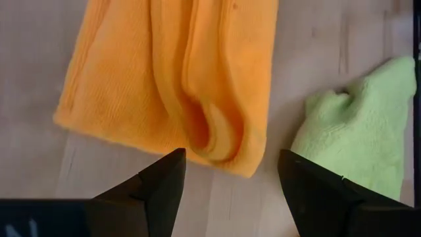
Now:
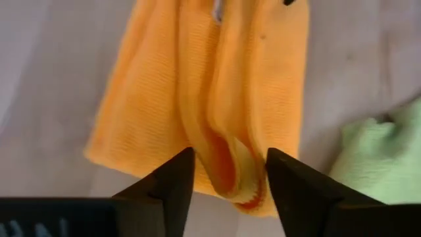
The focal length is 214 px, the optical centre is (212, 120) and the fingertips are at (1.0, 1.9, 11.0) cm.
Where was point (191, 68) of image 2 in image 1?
[165, 32]
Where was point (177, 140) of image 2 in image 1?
[152, 104]
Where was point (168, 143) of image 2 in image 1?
[142, 107]
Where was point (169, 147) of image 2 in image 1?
[143, 111]
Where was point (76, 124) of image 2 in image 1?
[43, 88]
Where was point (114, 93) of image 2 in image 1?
[84, 55]
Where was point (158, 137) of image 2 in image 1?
[132, 102]
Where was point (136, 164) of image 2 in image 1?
[109, 128]
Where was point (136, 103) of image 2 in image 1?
[109, 67]
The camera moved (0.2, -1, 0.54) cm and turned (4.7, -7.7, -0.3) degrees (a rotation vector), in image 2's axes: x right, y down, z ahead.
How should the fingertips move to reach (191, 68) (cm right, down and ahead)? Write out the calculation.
Same point in image 1: (165, 32)
Lens distortion: small
Corrected for the turn = (165, 32) rotated by (-4.7, 7.7, 0.3) degrees = (196, 53)
Shift in y = 53 - 68 = -15 px
Pixels from centre = 53 - 120 = -67 px
Depth = (focal length * move down - pixels from centre * move ahead) / shift = (214 * (-1) - (-67) * 0.54) / (-15) = (-214 - (-36.18)) / (-15) = -177.82 / (-15) = 11.9 cm
Right of the camera = (x - centre x) * depth / focal length = (191 - 212) * 11.9 / 214 = -1.2 cm
Down from the camera = (y - centre y) * depth / focal length = (68 - 120) * 11.9 / 214 = -2.9 cm
Offset = (right, down, depth) - fingertips = (-1.2, -2.9, 11.9) - (1.0, 1.9, 11.0) = (-2.2, -4.8, 0.9) cm
Would closing now pinch that exact spot? no
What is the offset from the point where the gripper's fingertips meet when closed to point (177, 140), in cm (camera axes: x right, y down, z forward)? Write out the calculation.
Same point in image 1: (152, 104)
Lens distortion: small
Corrected for the turn = (152, 104) rotated by (-4.7, 7.7, 0.3) degrees = (182, 122)
Shift in y = 122 - 140 = -18 px
Pixels from centre = 122 - 120 = 2 px
Depth = (focal length * move down - pixels from centre * move ahead) / shift = (214 * (-1) - 2 * 0.54) / (-18) = (-214 - 1.08) / (-18) = -215.08 / (-18) = 11.9 cm
Right of the camera = (x - centre x) * depth / focal length = (177 - 212) * 11.9 / 214 = -1.9 cm
Down from the camera = (y - centre y) * depth / focal length = (140 - 120) * 11.9 / 214 = 1.1 cm
Offset = (right, down, depth) - fingertips = (-1.9, 1.1, 11.9) - (1.0, 1.9, 11.0) = (-2.9, -0.8, 0.9) cm
Would closing now pinch that exact spot? maybe
